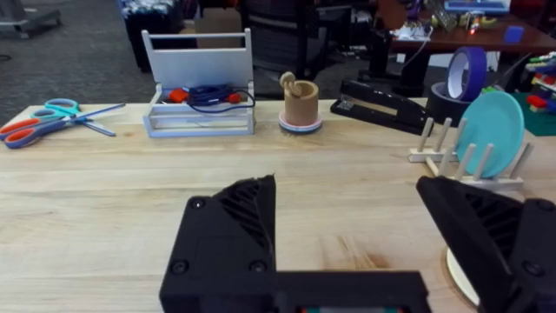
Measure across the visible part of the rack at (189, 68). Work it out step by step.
True size ~ 18.6 cm
Opposite edges: (156, 83), (252, 81)
Size in pixels = sqrt((252 - 156)**2 + (83 - 81)**2) = 96 px
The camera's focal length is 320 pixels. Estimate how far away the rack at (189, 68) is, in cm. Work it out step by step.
Depth = focal length * true size / size in pixels = 320 * 18.6 / 96 = 62.0 cm
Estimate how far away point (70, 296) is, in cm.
31.6
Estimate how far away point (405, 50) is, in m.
1.34
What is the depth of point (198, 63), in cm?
59.2
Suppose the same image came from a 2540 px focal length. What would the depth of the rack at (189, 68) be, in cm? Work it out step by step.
Depth = focal length * true size / size in pixels = 2540 * 18.6 / 96 = 492.1 cm
